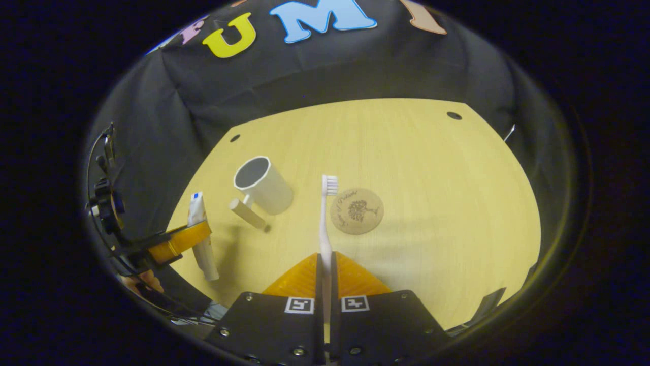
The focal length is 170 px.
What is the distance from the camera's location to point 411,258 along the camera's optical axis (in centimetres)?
18.1

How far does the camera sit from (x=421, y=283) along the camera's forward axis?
154 millimetres

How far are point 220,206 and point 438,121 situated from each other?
0.63 meters

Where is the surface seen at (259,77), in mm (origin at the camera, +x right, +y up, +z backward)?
(-290, 550, -516)

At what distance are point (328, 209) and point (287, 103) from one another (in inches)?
24.57

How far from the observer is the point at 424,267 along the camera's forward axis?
0.548 ft

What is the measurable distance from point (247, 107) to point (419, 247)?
899 millimetres

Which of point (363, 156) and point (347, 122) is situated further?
point (347, 122)

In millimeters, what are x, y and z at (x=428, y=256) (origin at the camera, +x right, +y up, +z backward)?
(143, -109, -174)

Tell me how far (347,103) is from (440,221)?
1.795 ft

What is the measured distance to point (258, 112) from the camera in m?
0.69

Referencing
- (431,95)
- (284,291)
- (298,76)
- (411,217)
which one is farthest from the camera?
(298,76)

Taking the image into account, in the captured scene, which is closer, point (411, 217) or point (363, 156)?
point (411, 217)

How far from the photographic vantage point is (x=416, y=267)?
17.1 cm

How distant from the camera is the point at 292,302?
0.07 metres

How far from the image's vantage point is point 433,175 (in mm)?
251

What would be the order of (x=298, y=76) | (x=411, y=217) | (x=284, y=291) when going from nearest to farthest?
1. (x=284, y=291)
2. (x=411, y=217)
3. (x=298, y=76)

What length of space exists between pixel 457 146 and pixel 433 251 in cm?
27.9

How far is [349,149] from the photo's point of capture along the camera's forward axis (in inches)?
13.67

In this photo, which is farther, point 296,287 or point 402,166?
point 402,166

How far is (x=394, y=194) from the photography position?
0.820 ft

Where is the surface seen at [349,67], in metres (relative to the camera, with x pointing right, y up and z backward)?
(0.084, 0.488, -0.429)

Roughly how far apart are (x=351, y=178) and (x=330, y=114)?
0.33 metres
